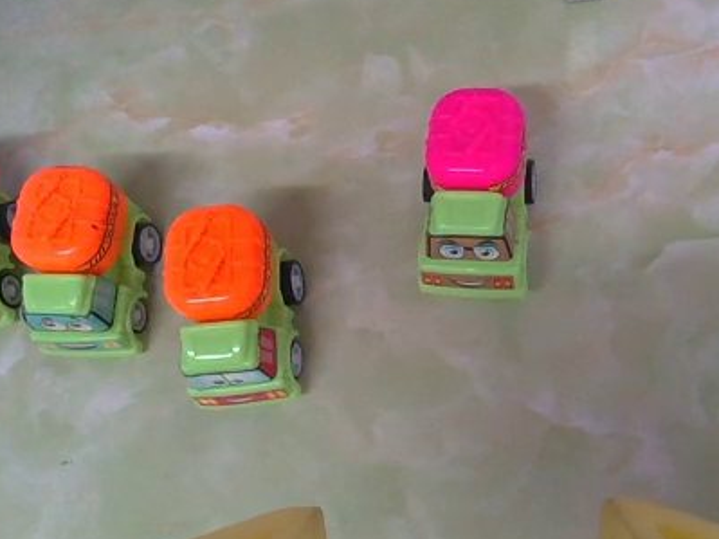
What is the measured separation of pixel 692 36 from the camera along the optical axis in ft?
0.67

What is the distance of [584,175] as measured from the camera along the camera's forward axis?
199mm

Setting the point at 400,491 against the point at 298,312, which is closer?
the point at 400,491

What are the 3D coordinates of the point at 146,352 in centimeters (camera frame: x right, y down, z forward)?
(-6.2, 2.5, 21.8)

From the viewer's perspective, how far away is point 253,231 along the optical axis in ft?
0.60

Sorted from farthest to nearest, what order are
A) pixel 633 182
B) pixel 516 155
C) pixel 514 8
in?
pixel 514 8 > pixel 633 182 > pixel 516 155

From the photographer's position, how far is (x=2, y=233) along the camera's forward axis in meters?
0.23

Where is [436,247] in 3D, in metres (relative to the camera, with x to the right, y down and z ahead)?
(0.020, -0.006, 0.179)

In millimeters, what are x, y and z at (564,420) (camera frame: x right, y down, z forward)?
(54, 40, 180)

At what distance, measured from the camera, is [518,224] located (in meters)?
0.18

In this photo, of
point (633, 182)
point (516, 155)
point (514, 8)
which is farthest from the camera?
point (514, 8)

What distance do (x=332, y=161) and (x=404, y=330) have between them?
0.197 feet

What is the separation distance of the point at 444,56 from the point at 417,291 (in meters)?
0.08

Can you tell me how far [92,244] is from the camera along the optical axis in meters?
0.20

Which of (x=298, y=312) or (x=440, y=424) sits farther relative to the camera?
(x=298, y=312)

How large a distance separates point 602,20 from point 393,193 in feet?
0.28

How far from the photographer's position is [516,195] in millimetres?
180

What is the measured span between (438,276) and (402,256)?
2.2cm

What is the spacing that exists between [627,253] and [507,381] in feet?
0.16

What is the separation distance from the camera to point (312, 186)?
8.71 inches

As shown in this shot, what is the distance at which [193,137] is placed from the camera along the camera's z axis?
238 millimetres

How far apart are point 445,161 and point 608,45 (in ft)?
0.26

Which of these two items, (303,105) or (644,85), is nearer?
(644,85)
